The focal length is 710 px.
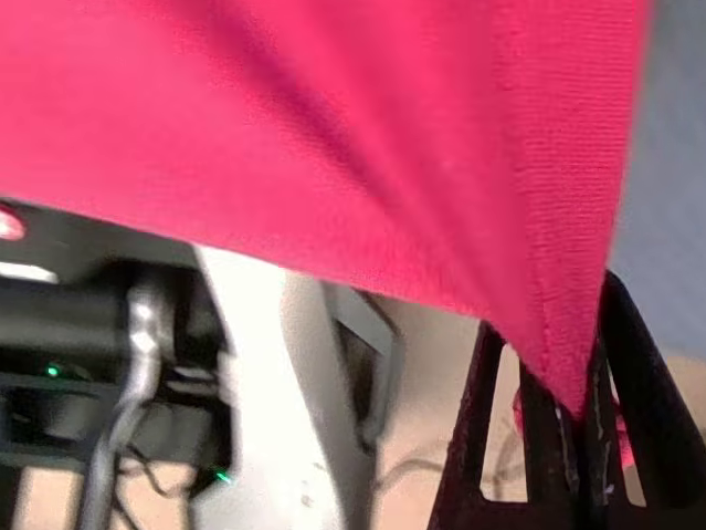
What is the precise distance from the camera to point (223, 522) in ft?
2.404

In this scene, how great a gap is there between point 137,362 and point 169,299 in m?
0.077

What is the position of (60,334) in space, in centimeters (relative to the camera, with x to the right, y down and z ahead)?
(-25.4, 6.3, 69.1)

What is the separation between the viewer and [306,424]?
0.654 m

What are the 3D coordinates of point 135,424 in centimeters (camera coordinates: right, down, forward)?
(-20.2, 15.2, 72.5)

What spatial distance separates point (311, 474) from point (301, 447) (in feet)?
0.110

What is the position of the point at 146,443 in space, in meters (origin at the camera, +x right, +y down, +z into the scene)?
(-0.198, 0.175, 0.746)

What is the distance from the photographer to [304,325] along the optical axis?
24.37 inches

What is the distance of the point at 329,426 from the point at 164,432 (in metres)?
0.176

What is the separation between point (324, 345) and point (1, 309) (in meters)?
0.281

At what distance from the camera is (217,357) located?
2.267 ft

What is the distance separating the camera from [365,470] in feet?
2.370

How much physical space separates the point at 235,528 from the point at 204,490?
0.158 feet

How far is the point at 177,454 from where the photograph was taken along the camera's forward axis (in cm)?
74.5

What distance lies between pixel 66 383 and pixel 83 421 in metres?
0.045

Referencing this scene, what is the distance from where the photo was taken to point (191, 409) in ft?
2.373

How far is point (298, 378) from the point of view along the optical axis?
0.633 metres

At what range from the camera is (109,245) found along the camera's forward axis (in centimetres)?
61.3
